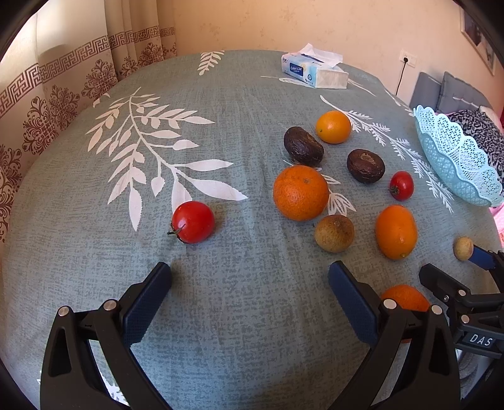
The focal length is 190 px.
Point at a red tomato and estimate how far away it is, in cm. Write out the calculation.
Location: (193, 221)
Opposite edges: (172, 215), (213, 229)
Size in the image = sqrt((213 - 172)**2 + (229 - 215)**2) = 43 px
Real size ~ 2.8 cm
Distance from the camera = focal length * real size / size in the image = 190 * 2.8 / 43 = 12.4 cm
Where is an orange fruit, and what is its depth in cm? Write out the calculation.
Location: (300, 190)
Opposite edges: (280, 173), (320, 213)
Size in the image = sqrt((320 - 280)**2 + (213 - 173)**2) = 57 px
Real size ~ 3.8 cm
Distance from the camera = focal length * real size / size in the image = 190 * 3.8 / 57 = 12.7 cm
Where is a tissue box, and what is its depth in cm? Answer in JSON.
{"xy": [303, 67], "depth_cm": 29.3}
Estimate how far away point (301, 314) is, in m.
0.097
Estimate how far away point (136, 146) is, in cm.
19.0
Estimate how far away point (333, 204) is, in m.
0.148
